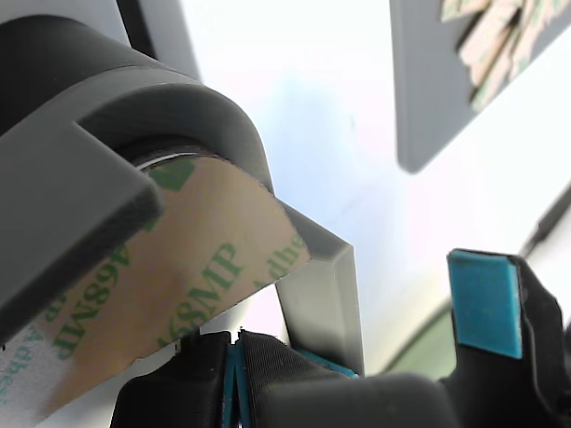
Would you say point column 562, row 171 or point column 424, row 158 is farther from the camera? Point column 562, row 171.
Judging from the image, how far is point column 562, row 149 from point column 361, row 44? ~415 millimeters.
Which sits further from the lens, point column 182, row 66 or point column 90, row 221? Point column 182, row 66.
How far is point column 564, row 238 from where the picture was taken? ~718 millimeters.
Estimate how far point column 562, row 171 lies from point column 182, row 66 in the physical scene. ~549 millimeters.
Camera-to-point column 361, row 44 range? ~287 millimeters.
